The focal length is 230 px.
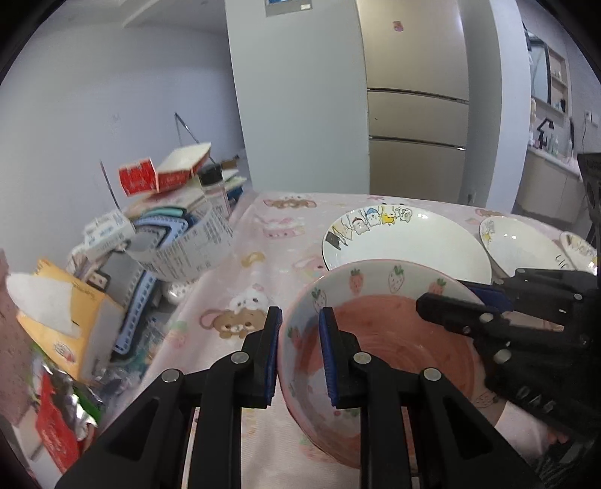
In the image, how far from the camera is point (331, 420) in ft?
0.324

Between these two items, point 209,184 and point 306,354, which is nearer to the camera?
point 306,354

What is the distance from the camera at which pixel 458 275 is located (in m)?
0.228

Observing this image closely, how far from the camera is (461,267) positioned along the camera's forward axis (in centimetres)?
23.3

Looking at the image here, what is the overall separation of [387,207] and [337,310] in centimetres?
22.8

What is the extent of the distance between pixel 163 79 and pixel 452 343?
3.152 metres

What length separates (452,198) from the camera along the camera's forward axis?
1.037m

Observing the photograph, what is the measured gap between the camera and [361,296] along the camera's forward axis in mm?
144

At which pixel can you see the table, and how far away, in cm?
[262,432], 13.0 cm

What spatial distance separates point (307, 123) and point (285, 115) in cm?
17.3

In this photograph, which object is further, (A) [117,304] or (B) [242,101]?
(B) [242,101]

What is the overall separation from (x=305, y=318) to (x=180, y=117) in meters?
3.112

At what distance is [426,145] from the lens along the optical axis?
0.916m

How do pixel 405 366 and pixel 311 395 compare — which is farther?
pixel 405 366

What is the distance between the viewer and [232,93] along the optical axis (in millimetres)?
3047

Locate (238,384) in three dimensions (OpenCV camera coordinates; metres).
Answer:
(-0.021, 0.045, 0.068)

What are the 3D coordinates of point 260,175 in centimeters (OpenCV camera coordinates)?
(-33.3, -64.3, 181.5)

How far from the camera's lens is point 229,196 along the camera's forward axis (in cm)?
41.3
